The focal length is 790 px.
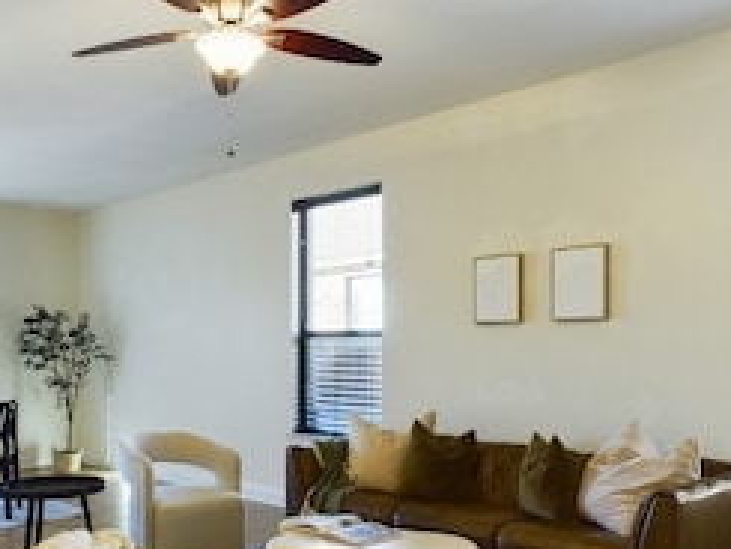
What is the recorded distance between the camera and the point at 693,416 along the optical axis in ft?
14.0

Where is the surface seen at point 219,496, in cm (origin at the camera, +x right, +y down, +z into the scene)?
(-87, 131, 444)

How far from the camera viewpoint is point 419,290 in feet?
18.1

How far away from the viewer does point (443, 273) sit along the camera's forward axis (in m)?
5.39

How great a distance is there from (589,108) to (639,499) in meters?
2.24

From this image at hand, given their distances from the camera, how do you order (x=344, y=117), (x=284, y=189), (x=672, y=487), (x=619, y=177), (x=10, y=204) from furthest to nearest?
1. (x=10, y=204)
2. (x=284, y=189)
3. (x=344, y=117)
4. (x=619, y=177)
5. (x=672, y=487)

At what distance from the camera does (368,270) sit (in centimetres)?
590

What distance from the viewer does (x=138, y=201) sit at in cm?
783

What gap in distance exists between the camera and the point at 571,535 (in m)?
3.64

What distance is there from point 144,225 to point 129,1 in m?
4.47

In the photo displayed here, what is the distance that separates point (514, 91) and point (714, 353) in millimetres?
1938

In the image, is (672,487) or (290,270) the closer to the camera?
(672,487)

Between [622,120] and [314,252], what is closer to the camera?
[622,120]

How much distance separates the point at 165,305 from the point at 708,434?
4946 mm

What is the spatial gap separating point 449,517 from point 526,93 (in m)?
2.59

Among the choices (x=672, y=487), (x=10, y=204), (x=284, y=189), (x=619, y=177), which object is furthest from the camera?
(x=10, y=204)

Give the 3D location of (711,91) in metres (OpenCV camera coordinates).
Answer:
(1.68, -0.89, 4.33)

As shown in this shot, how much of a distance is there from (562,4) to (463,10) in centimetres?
43

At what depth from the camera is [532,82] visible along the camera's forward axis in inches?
194

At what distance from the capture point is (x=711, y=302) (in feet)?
13.9

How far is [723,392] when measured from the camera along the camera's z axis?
165 inches

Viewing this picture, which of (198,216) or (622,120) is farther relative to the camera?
(198,216)

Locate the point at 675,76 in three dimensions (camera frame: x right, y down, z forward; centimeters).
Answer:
(155, -99, 444)
